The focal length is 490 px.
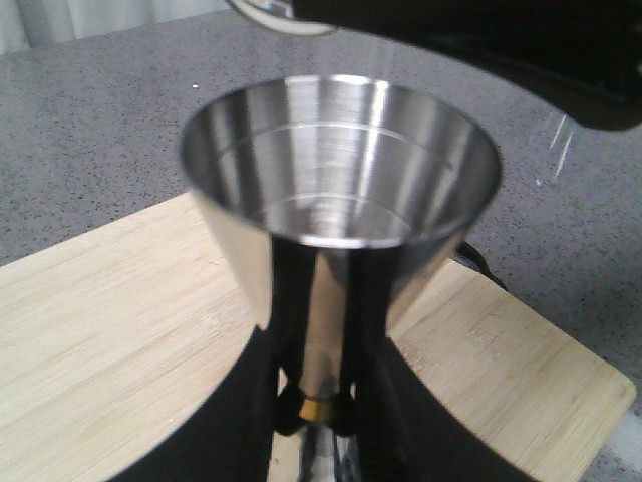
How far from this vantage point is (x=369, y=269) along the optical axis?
0.065 metres

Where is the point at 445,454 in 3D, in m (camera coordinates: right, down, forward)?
(0.017, 0.032, 0.068)

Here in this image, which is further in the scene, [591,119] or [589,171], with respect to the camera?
[589,171]

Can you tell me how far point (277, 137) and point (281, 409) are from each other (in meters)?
0.055

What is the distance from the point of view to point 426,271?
0.073m

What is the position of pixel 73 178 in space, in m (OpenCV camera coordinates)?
(-0.186, -0.032, 0.374)

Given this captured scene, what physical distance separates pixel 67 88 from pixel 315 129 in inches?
17.61

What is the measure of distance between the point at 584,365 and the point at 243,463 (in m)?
0.255

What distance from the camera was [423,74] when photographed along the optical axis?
1.852 feet

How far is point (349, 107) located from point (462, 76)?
510 mm

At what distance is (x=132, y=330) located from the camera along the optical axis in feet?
0.849

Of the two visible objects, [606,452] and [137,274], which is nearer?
[606,452]

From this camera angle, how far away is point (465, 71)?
0.580 m

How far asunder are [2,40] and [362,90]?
1.788ft

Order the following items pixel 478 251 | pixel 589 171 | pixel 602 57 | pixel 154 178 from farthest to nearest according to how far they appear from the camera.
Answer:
pixel 589 171 > pixel 154 178 > pixel 478 251 > pixel 602 57

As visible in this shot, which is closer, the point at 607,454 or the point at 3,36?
the point at 607,454

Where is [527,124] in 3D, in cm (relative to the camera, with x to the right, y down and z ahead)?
(20.5, -9.7, 49.8)

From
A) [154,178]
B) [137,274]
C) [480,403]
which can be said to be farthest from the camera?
[154,178]

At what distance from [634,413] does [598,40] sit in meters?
0.257

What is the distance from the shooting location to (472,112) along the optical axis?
0.506m

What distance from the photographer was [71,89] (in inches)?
18.57

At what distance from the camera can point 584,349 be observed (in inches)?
10.72

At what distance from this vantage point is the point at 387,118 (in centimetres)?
10.5
